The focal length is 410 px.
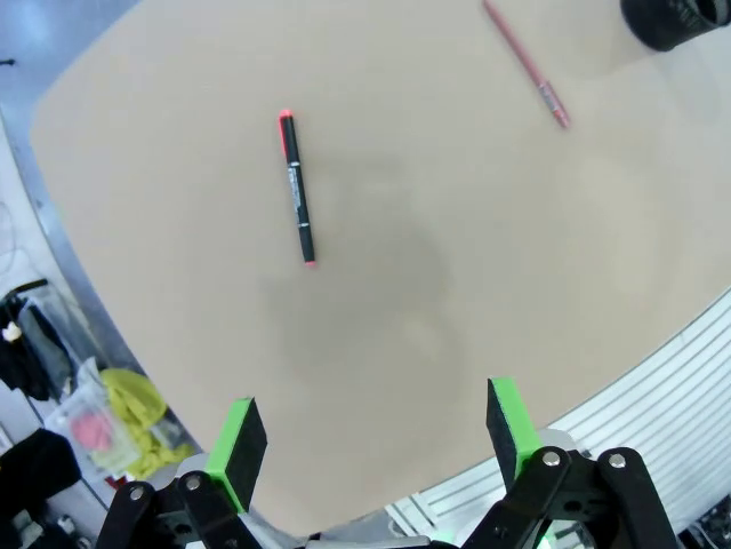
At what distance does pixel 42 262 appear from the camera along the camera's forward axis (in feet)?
4.394

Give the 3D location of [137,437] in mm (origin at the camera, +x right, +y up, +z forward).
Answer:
(-804, -534, 1220)

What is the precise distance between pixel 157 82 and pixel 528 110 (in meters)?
0.352

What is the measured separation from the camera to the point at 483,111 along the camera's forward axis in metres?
0.335

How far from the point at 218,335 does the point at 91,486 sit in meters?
1.594

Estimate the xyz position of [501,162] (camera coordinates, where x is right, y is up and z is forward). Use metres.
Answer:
(0.118, 0.106, 0.343)

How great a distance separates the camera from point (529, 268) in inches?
14.22

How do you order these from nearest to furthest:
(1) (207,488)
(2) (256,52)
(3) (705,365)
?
(1) (207,488) < (2) (256,52) < (3) (705,365)

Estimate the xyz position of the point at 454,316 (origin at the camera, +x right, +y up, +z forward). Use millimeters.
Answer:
(78, -30, 372)

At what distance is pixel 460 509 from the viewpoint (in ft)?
1.883

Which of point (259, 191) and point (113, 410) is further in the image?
point (113, 410)

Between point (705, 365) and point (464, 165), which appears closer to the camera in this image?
point (464, 165)

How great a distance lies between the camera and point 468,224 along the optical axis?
1.165 feet

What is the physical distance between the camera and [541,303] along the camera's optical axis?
367mm

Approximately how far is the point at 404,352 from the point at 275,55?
0.978ft

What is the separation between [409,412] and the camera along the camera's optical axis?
392 millimetres

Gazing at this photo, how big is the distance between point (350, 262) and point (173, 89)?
9.44 inches

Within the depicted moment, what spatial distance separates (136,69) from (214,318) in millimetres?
267

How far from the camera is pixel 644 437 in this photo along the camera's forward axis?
1.781 ft

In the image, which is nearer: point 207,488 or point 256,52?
point 207,488

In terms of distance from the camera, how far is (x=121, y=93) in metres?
0.336

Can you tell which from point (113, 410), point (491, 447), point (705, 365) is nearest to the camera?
point (491, 447)

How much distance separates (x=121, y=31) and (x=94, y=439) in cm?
137.7
